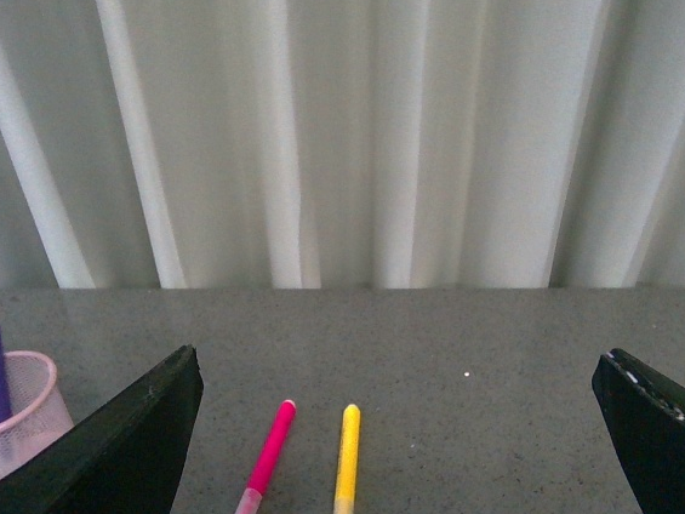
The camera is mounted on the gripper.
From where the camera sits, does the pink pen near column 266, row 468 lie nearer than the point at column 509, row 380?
Yes.
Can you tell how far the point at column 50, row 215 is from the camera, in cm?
59.8 cm.
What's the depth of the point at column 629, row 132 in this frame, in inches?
21.4 in.
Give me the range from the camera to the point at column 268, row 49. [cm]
49.9 cm.
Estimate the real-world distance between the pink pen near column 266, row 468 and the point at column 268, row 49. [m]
0.403 m.
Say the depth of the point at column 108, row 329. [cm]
58.2 cm.
